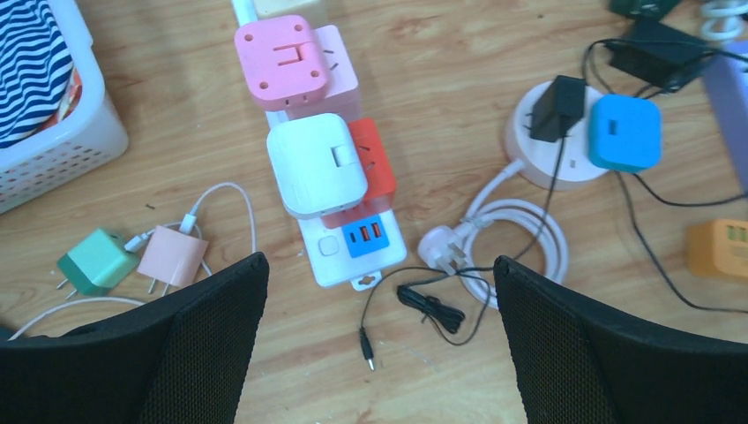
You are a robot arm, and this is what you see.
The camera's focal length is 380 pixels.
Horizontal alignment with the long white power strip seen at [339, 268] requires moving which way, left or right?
left

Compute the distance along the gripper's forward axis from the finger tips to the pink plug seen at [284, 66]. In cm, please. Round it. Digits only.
17

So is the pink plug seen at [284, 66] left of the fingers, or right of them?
left

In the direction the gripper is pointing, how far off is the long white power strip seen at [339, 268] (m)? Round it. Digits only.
0.08

